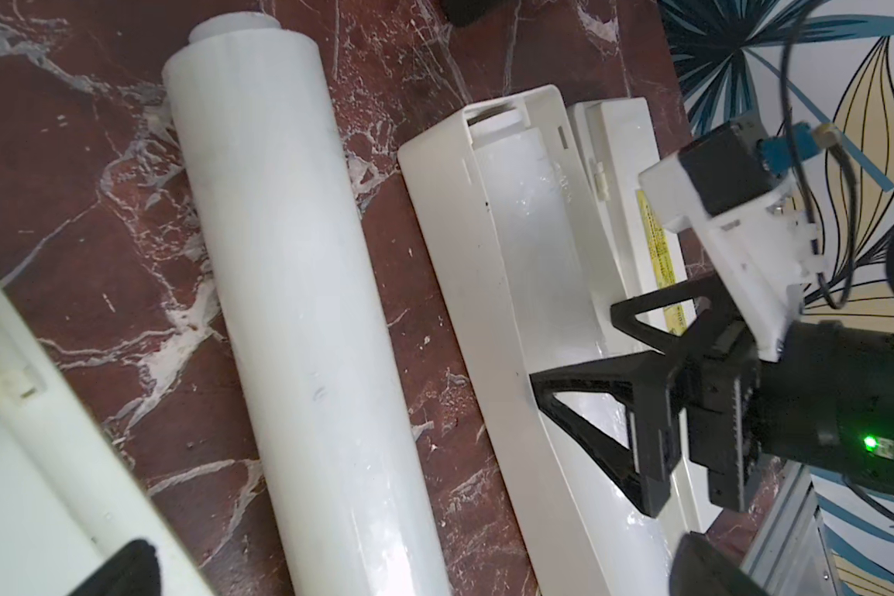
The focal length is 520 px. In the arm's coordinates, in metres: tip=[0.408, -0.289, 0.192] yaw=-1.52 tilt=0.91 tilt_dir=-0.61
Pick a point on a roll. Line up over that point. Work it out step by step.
Roll: at (246, 82)
Where the gripper would land: (170, 453)
Gap right in the image ≈ 0.000 m
Gap up in the image ≈ 0.135 m
Image right, in the arm's axes = (cos(yaw), sin(yaw)) = (cos(-1.52), sin(-1.52)) = (0.051, -0.999)
Image up, in the arm's axes = (-sin(yaw), cos(yaw)) = (0.999, 0.051)
Move = gap right × image right + gap up × image up = 0.000 × (0.051, -0.999) + 0.135 × (0.999, 0.051) = (0.135, 0.007) m
Target = tip + move = (0.408, -0.289) + (0.135, 0.007) = (0.543, -0.282) m
Length of the move = √(0.135² + 0.007²) = 0.135 m
Lined up to begin with (within 0.02 m)? 0.135 ≥ 0.02, so no
